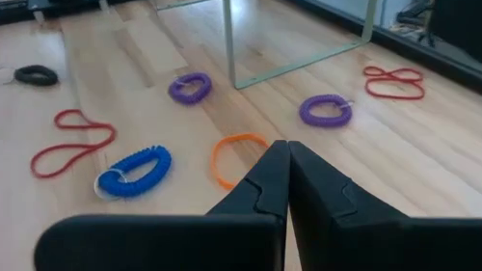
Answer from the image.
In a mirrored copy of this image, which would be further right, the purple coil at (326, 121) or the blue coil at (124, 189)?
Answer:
The blue coil
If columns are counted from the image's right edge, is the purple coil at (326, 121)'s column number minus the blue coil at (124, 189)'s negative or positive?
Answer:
Negative
